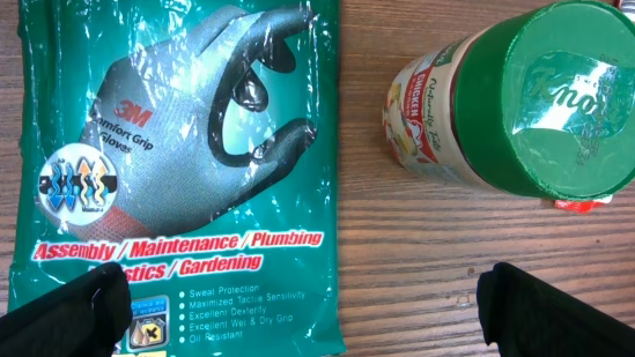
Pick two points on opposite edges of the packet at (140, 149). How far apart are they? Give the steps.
Actual size ≈ 13.0 cm
Opposite edges: (21, 149), (337, 149)
Size in the image = 337 − 21 = 316 px
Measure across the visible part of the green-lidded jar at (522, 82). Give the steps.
Actual size ≈ 5.8 cm
Opposite edges: (522, 15), (522, 194)
Size in the image = 194 − 15 = 179 px
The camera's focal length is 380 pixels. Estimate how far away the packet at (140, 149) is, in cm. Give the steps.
Distance = focal length × actual size ÷ size in the image = 380 × 13.0 ÷ 316 = 15.6 cm
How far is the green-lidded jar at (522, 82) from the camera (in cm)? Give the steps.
Distance = focal length × actual size ÷ size in the image = 380 × 5.8 ÷ 179 = 12.3 cm
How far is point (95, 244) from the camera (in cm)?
14.6
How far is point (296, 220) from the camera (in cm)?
16.8
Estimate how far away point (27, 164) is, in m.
0.144
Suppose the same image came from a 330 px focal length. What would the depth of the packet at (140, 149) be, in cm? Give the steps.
Distance = focal length × actual size ÷ size in the image = 330 × 13.0 ÷ 316 = 13.6 cm
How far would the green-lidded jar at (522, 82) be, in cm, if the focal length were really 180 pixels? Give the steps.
Distance = focal length × actual size ÷ size in the image = 180 × 5.8 ÷ 179 = 5.8 cm
